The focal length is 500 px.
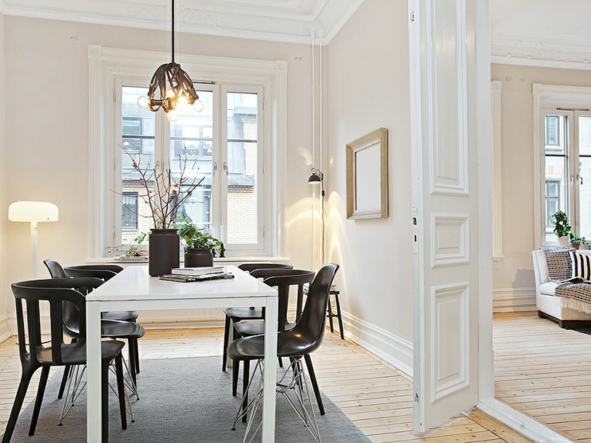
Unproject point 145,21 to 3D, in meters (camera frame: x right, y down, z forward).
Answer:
(-1.61, -2.14, 5.30)

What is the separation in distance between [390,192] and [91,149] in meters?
3.15

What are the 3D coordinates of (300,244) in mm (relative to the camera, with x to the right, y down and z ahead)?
(54, 262, 5633)

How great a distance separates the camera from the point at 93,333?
209 centimetres

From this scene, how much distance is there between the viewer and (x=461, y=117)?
2.95m

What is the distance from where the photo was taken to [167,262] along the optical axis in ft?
9.83

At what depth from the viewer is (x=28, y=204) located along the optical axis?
4.54 meters

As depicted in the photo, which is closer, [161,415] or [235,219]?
[161,415]

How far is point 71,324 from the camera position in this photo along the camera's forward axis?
2.91 metres

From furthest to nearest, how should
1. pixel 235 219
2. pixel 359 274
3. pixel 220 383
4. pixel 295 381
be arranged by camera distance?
pixel 235 219
pixel 359 274
pixel 220 383
pixel 295 381

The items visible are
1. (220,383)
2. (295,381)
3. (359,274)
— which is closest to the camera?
(295,381)

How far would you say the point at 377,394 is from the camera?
10.6ft

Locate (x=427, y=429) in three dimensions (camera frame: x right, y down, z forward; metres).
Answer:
(0.70, 1.10, 2.61)

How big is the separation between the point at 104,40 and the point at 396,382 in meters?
4.45

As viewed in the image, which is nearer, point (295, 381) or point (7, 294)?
point (295, 381)

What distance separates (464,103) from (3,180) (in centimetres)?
440

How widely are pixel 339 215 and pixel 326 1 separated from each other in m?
2.19

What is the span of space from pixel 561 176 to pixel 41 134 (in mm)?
6405

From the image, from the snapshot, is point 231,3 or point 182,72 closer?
point 182,72

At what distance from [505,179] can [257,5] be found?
365 cm

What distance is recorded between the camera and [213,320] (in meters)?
5.39

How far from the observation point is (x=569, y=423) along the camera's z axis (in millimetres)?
2700

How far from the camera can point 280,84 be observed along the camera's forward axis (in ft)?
18.4
